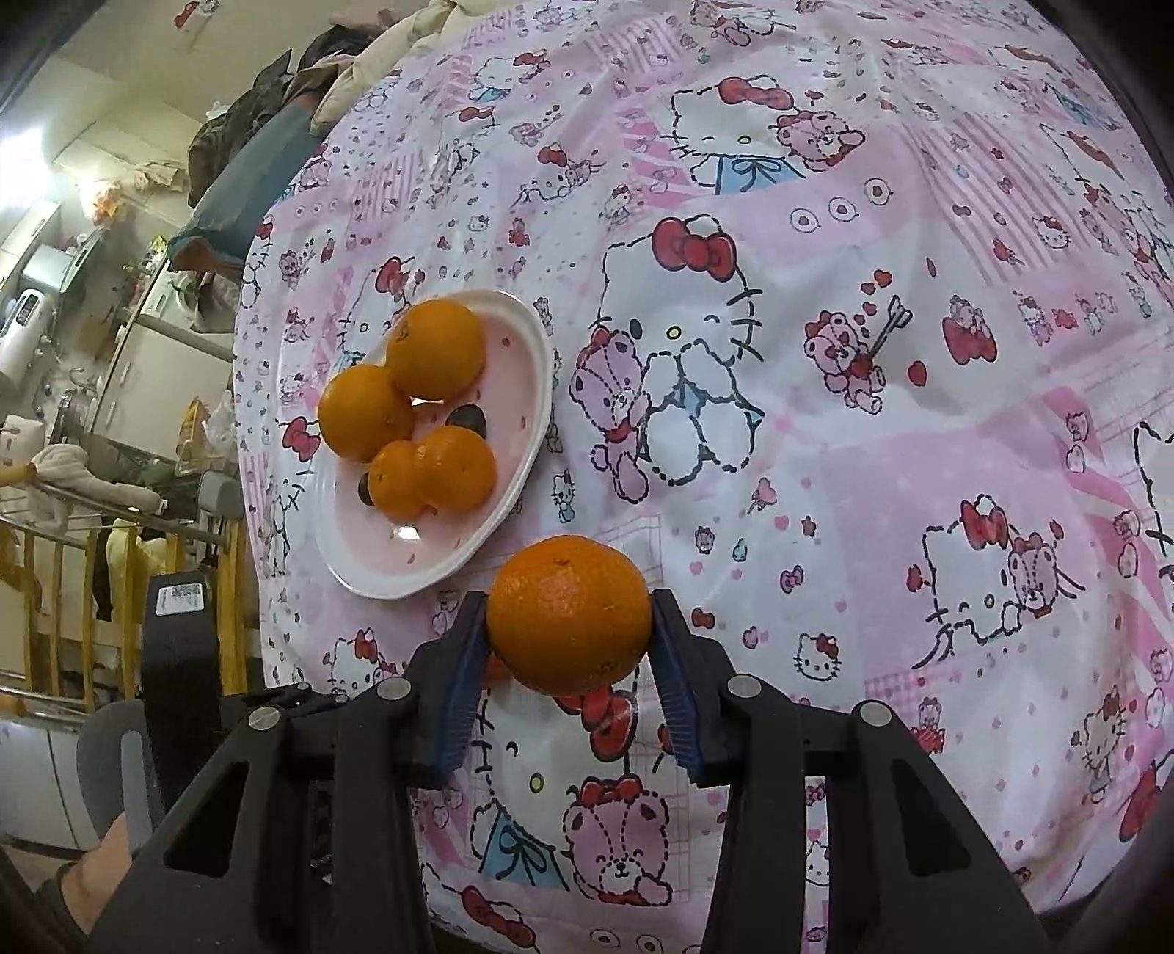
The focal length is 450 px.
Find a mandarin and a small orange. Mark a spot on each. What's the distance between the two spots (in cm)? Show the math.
Mandarin: at (393, 468), depth: about 23.7 cm
Small orange: at (365, 412), depth: about 24.7 cm
Difference in the image plane: about 4.2 cm
Depth difference = 24.7 - 23.7 = 1.0 cm
Straight-line distance = sqrt(difference in the image plane^2 + depth difference^2) = sqrt(4.2^2 + 1.0^2) = 4.3 cm
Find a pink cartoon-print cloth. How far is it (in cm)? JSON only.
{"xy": [845, 266], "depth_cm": 15.5}
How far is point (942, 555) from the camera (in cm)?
11.5
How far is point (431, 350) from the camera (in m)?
0.23
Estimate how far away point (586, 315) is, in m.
0.22
